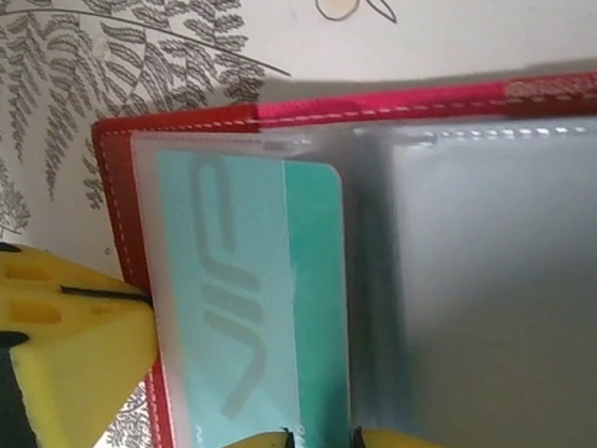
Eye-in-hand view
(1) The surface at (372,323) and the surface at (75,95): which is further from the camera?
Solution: the surface at (75,95)
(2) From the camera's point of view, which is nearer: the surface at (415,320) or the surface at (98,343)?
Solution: the surface at (415,320)
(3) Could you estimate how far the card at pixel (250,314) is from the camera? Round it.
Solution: 0.11m
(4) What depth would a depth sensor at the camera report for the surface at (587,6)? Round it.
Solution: 0.07m
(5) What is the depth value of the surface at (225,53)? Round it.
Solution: 0.11m
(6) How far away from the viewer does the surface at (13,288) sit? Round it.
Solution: 0.12m
